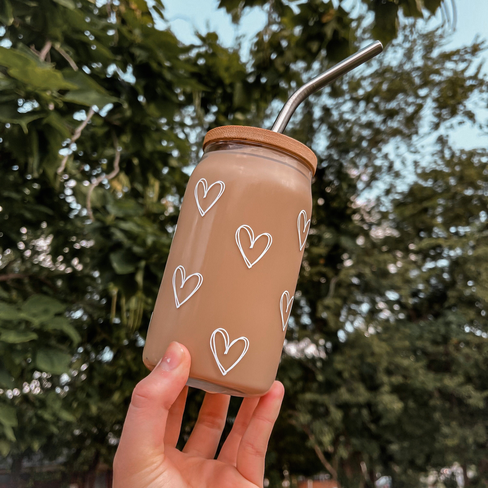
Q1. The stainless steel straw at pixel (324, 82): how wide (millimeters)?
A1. Approximately 7 millimeters.

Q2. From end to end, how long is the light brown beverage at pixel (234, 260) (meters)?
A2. Estimated 0.150 meters.

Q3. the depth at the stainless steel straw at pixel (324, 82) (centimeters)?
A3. I'd estimate 38.4 centimeters.

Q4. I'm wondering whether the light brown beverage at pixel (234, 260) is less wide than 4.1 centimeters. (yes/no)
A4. No.

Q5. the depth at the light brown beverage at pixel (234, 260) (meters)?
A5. About 0.340 meters.

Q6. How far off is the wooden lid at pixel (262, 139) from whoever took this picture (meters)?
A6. About 0.348 meters from the camera.

